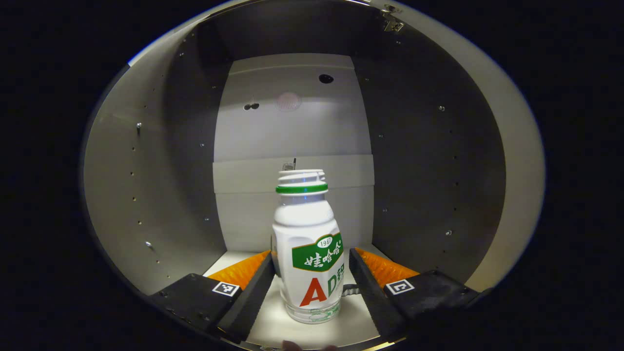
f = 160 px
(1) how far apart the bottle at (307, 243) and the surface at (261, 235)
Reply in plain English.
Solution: I get 0.269 m.
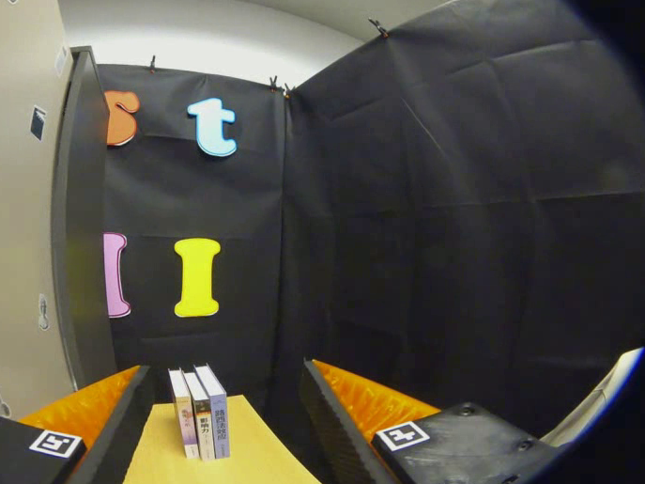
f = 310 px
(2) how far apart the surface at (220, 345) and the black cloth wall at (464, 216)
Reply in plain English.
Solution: I get 0.911 m.
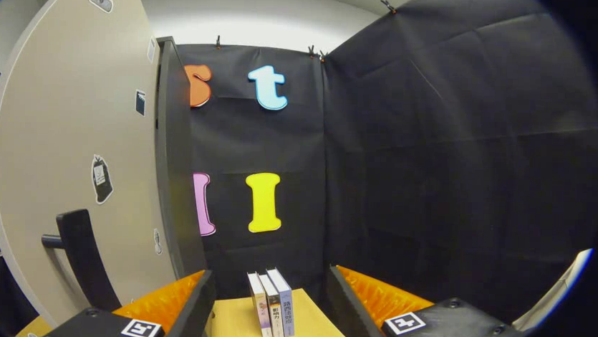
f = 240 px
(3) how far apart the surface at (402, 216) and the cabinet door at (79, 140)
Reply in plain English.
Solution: I get 0.842 m.
